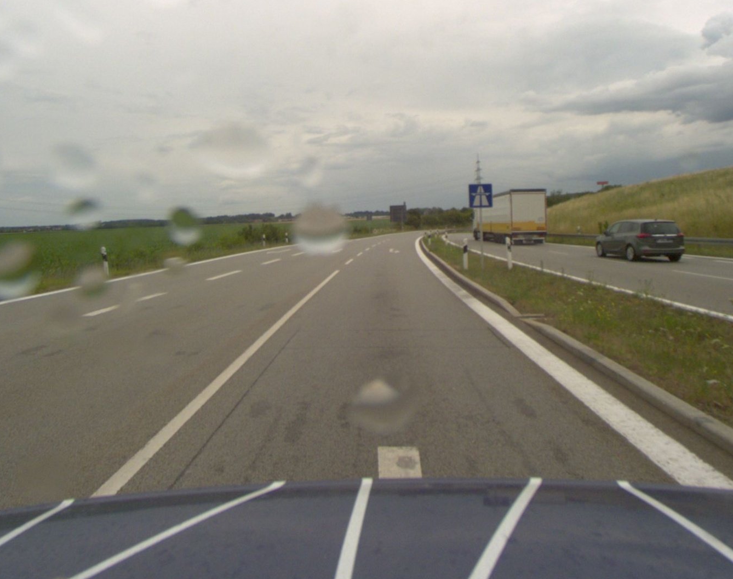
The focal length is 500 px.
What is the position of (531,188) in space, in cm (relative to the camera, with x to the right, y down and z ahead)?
(1153, -711, 3429)

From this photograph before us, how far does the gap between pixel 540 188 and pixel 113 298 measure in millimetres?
29595

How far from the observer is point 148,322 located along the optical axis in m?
8.88

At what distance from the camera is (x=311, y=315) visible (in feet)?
30.6

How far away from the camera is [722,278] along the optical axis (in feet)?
46.5

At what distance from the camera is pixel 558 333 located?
7.15m

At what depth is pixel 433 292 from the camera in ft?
40.1

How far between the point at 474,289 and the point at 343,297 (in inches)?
121

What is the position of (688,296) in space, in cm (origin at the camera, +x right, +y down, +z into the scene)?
(677, 12, 1058)

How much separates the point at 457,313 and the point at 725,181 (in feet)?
146

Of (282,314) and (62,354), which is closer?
(62,354)

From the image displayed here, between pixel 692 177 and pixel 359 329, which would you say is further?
pixel 692 177

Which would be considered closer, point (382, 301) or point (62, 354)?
point (62, 354)

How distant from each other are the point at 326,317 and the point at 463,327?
2.48 meters

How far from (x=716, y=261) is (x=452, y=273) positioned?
40.0 feet

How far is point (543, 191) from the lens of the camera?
113ft

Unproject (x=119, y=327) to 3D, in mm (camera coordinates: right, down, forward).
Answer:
(-4151, 606, 8513)

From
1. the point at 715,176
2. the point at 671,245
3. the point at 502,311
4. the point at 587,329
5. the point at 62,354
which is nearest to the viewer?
the point at 62,354

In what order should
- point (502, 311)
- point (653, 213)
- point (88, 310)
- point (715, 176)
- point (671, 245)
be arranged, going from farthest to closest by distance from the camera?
point (715, 176) > point (653, 213) > point (671, 245) > point (88, 310) > point (502, 311)

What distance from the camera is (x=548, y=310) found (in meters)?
9.27

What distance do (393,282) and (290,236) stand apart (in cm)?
3548

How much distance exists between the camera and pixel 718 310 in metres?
9.01

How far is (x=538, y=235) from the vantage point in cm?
3486
